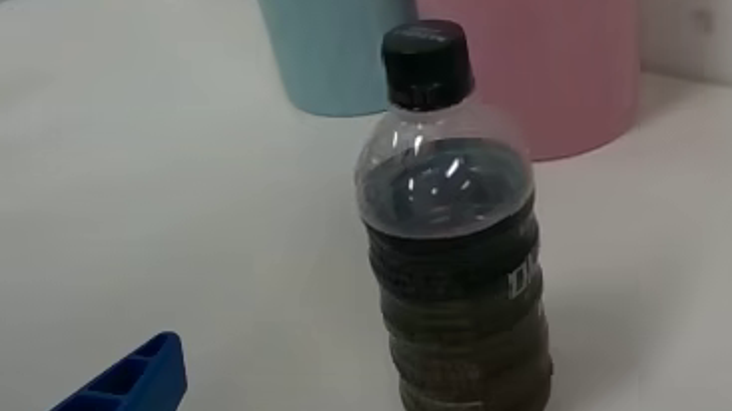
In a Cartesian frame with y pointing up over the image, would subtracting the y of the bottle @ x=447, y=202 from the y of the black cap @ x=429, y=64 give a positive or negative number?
positive

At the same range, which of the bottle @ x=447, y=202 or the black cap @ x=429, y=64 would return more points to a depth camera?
the bottle

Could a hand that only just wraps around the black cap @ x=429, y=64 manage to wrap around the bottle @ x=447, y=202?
no

